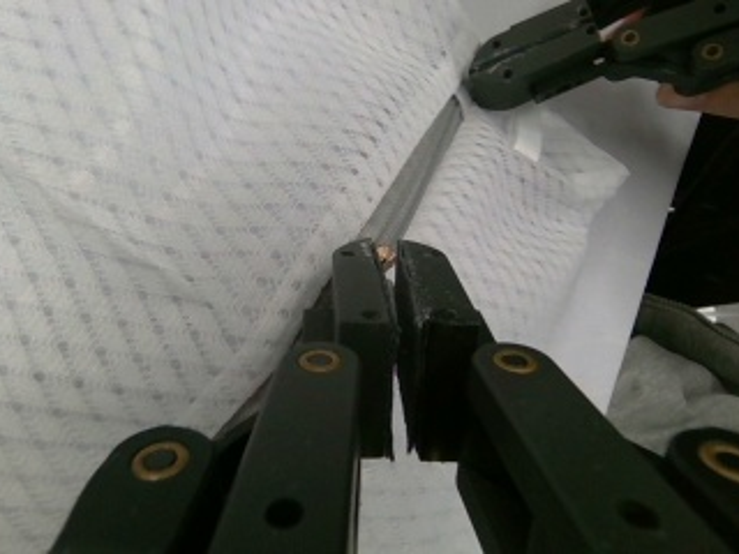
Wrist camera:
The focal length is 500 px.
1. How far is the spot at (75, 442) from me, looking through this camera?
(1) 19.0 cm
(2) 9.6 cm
(2) 9.6 cm
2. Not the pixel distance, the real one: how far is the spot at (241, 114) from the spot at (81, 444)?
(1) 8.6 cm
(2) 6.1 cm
(1) 8.6 cm
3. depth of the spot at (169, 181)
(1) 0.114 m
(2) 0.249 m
(1) 0.114 m
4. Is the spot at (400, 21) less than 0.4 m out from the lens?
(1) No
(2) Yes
(2) Yes
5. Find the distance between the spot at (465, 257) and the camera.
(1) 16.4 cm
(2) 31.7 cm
(1) 16.4 cm
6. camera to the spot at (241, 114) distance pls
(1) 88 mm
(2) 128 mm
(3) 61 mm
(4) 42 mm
(2) 128 mm
